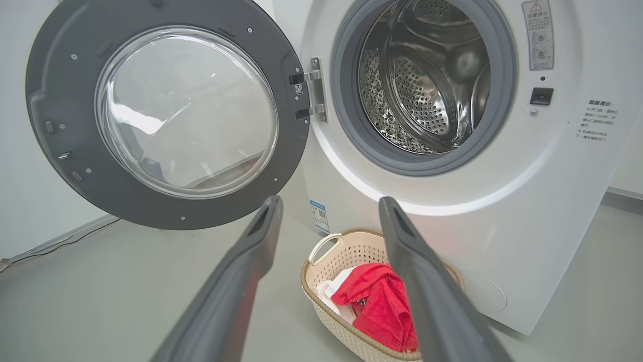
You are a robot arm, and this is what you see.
1. Looking at this photo, is pixel (578, 275) farther from the camera than the basket near (329, 314)?
1) No
2) Yes
2) Yes
2. Is pixel (558, 329) further back in the scene than pixel (136, 17)?
1) Yes
2) No
1) Yes
3. I want the one farther from the camera, pixel (430, 136) or pixel (104, 99).
1) pixel (430, 136)
2) pixel (104, 99)
1) pixel (430, 136)
4. Depth reading at pixel (154, 59)?
1) 21.9 inches
2) 14.5 inches
2) 14.5 inches
5. Camera distance of pixel (65, 79)?
1) 18.9 inches
2) 13.5 inches
2) 13.5 inches
